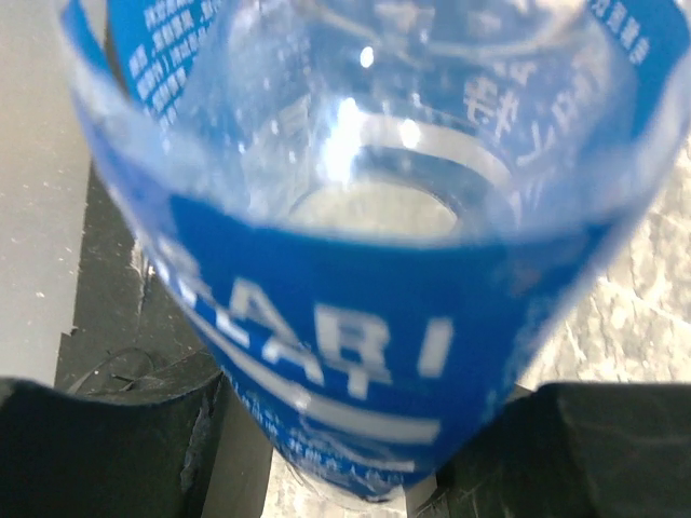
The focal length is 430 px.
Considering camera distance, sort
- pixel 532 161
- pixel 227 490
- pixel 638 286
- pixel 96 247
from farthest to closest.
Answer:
pixel 96 247 → pixel 638 286 → pixel 532 161 → pixel 227 490

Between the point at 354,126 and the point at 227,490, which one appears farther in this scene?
the point at 354,126

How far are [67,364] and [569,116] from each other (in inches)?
12.95

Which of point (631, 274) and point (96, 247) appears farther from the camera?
point (96, 247)

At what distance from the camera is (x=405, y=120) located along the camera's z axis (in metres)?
0.168

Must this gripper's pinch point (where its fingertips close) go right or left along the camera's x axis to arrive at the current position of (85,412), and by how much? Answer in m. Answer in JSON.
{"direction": "left", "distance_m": 0.016}

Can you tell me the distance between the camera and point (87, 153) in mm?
275

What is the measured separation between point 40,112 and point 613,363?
1.250 ft

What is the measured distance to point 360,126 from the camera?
17.2cm

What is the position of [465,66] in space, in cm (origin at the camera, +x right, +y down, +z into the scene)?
(4.2, -7.2, 15.9)

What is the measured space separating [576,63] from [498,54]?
0.028 meters

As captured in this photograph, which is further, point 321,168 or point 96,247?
point 96,247

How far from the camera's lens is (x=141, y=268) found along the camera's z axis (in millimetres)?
269

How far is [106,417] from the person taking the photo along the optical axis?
0.037m

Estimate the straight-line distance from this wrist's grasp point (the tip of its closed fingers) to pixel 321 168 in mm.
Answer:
62

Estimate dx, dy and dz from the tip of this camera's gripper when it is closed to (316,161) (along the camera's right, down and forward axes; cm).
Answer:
(-1.0, -5.8, 2.7)

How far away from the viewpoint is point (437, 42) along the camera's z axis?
0.160 metres

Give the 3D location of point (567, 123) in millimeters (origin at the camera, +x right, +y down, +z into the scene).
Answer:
(78, -49, 154)

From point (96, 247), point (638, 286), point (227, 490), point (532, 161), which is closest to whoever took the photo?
point (227, 490)

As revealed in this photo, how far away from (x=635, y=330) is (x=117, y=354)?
0.303 m

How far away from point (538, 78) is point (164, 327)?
246 mm

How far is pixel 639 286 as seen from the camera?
0.676 ft

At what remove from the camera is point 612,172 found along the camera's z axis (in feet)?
0.494

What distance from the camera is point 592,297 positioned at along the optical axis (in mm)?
211

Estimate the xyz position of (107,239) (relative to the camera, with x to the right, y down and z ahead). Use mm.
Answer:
(-160, -12, 274)

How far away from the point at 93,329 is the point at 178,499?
0.903 ft

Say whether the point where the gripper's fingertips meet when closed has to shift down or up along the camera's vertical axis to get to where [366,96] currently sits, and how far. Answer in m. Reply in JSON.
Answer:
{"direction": "up", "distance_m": 0.083}
